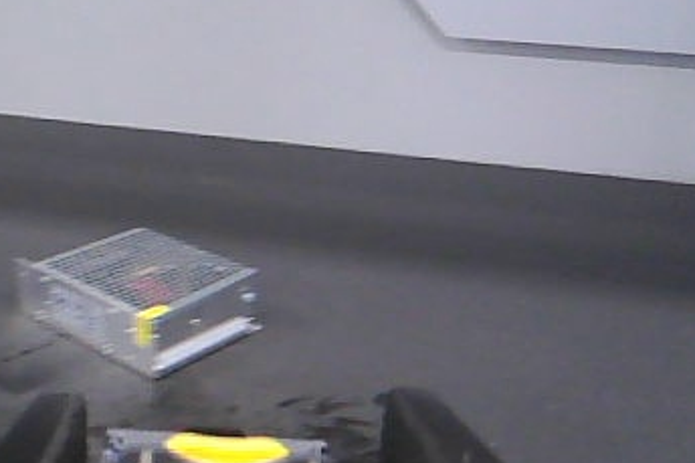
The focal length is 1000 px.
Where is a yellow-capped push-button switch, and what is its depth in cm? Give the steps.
Location: (209, 451)
Edge pixels: (168, 449), (287, 456)
Size in the image = sqrt((287 - 168)**2 + (456 - 449)**2) = 119 px
Physical size ~ 1.4 cm
Distance = focal length * physical size / size in the image = 1000 * 1.4 / 119 = 11.8 cm
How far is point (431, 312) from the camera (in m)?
0.699
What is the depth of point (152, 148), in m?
1.042
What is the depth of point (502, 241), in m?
0.834
